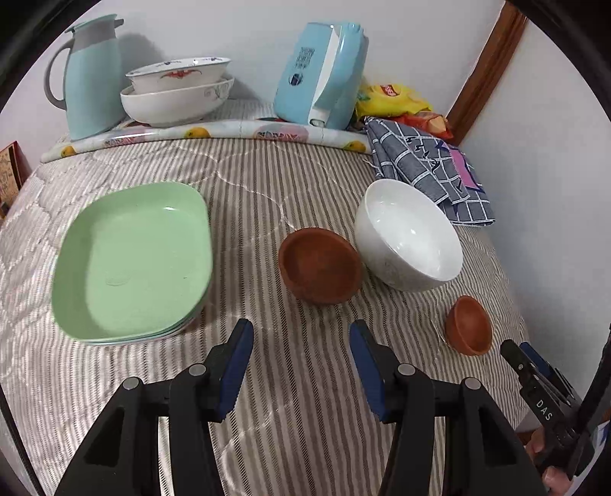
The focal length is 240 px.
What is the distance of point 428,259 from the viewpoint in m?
0.23

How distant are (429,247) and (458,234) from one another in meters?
0.15

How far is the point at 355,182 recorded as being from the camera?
30.8cm

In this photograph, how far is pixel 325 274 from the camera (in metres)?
0.20

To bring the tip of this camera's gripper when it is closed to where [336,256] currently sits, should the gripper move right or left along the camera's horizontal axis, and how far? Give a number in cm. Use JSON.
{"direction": "right", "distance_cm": 3.1}

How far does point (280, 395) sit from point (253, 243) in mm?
135

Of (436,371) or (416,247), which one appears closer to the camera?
(436,371)

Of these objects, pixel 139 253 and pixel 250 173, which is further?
pixel 250 173

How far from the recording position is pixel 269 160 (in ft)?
0.94

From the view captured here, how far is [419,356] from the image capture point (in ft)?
0.64

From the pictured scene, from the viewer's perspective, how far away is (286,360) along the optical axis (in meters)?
0.17

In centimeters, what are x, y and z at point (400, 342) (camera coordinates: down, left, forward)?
(7.2, -9.3, 19.8)

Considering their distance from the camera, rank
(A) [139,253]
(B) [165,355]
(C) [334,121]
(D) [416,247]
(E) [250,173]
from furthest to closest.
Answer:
(C) [334,121] > (E) [250,173] > (D) [416,247] > (A) [139,253] > (B) [165,355]

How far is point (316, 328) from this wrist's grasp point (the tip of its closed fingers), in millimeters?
60

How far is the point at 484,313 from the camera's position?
0.692 feet

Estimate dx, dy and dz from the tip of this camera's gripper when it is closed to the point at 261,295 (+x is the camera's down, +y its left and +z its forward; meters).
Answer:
(-0.010, 0.033, 0.060)

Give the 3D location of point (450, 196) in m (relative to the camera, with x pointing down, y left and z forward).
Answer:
(-0.114, -0.247, 0.322)

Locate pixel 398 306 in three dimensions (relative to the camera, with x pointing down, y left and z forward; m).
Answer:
(0.041, -0.096, 0.218)

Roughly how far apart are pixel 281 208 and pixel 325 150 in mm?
160

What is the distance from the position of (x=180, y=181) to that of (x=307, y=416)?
0.27 m

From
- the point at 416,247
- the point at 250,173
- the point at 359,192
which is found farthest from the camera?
the point at 359,192

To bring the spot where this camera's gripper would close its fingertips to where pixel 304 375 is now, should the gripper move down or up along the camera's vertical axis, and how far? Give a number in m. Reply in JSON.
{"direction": "down", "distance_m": 0.049}

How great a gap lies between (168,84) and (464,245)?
1.648 feet

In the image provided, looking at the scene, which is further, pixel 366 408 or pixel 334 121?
pixel 334 121

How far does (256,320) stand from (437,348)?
0.18 m

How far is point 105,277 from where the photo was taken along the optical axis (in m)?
0.14

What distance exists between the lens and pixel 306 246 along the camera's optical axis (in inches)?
7.99
